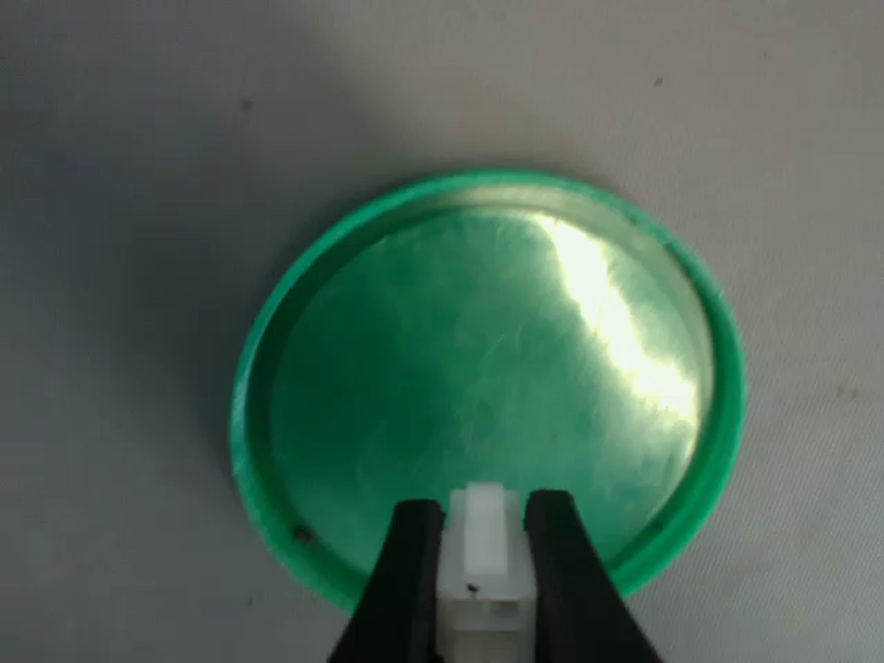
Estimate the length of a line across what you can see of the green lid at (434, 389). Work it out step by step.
True size ≈ 8.8 cm
Endpoints: (233, 401), (743, 373)
Size in the image = √((743 − 233)² + (401 − 373)²) = 511 px
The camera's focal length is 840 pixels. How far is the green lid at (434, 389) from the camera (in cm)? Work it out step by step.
Depth = focal length × true size ÷ size in the image = 840 × 8.8 ÷ 511 = 14.5 cm
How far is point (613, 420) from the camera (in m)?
0.152
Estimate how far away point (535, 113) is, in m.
0.135
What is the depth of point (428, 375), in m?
0.145
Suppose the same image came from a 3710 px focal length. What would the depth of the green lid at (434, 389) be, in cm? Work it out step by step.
Depth = focal length × true size ÷ size in the image = 3710 × 8.8 ÷ 511 = 63.9 cm
